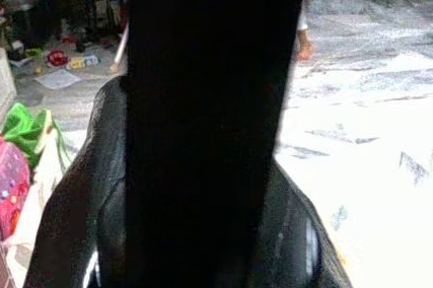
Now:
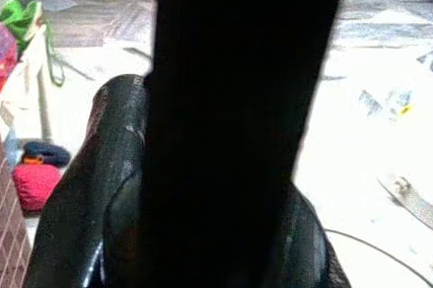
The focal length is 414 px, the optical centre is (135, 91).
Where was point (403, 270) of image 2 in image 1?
out of view
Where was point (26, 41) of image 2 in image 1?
[38, 153]
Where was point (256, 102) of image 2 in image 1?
on the gripper
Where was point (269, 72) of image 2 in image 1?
on the gripper
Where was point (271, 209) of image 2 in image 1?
on the gripper
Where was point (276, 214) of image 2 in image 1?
on the gripper
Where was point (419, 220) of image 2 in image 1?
out of view
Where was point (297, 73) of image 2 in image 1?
on the gripper
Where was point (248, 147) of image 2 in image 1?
on the gripper
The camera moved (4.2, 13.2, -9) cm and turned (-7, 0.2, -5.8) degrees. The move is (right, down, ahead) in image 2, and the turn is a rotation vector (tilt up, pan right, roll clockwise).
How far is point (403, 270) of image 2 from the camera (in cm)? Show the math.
Same point in image 1: out of view, so can't triangulate
Depth: about 91.1 cm
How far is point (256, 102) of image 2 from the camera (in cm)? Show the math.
Same point in image 1: it moves with the camera, so can't triangulate
Depth: about 5.6 cm
